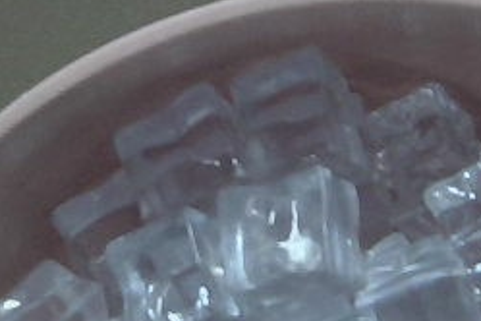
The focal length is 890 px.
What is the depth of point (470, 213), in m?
0.19
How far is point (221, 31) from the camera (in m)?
0.15
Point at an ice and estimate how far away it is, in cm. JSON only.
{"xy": [180, 149], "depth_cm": 18.7}
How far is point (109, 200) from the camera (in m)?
0.20
